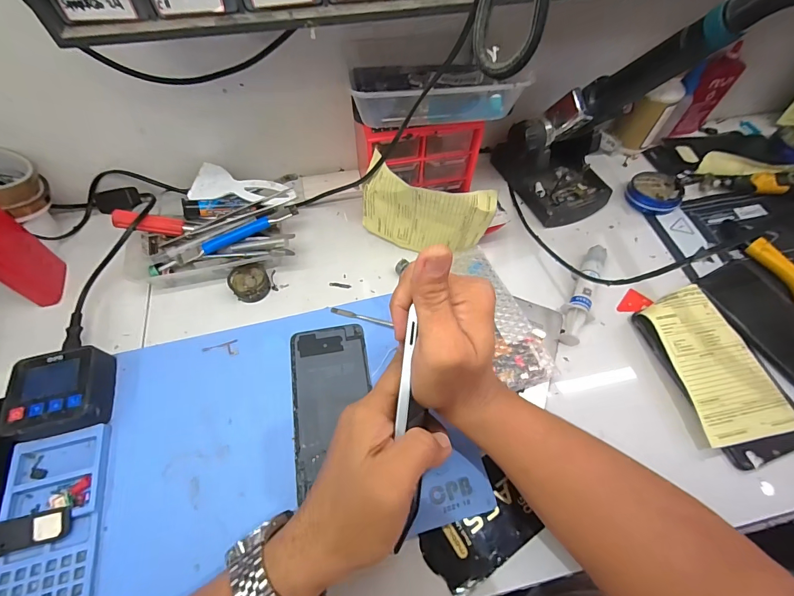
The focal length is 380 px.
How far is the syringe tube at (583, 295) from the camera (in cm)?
41.8
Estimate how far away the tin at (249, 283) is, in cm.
41.6
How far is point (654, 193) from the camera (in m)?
0.49
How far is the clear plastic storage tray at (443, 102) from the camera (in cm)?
38.6
